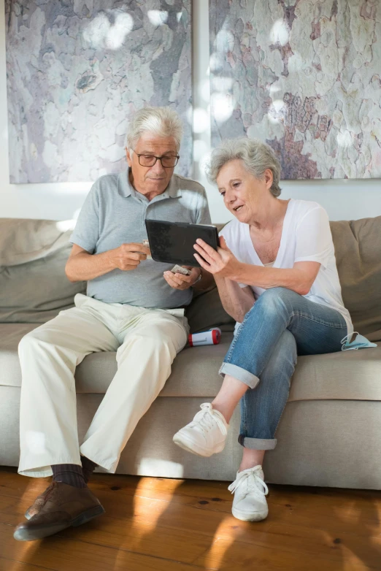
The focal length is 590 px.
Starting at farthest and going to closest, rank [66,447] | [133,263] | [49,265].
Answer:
1. [49,265]
2. [133,263]
3. [66,447]

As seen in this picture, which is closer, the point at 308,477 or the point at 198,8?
the point at 308,477

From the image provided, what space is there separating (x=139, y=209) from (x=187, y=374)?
665 mm

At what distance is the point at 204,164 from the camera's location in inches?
112

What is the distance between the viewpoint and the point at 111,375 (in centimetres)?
185

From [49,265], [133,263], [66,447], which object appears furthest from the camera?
[49,265]

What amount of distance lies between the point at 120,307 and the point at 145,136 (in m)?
0.60

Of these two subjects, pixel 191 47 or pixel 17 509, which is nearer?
pixel 17 509

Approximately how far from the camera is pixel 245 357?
163cm

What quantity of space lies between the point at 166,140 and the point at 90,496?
118 centimetres

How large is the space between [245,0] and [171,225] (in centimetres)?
146

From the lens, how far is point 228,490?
1.79m

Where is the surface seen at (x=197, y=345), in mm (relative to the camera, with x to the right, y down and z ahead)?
(24, 207, 2043)

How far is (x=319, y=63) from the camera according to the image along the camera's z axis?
2600mm

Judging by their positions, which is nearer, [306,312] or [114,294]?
[306,312]

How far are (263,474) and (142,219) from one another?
3.18 ft

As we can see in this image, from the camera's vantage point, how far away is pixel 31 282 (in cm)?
251

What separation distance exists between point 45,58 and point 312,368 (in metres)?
2.16

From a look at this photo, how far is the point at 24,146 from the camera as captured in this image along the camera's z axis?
10.1ft

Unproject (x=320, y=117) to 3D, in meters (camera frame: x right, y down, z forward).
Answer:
(0.57, -0.74, 2.62)

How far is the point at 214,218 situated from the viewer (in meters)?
2.88

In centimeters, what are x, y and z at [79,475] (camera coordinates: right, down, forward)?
(-30, 51, 160)

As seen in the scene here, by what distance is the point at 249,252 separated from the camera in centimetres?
197
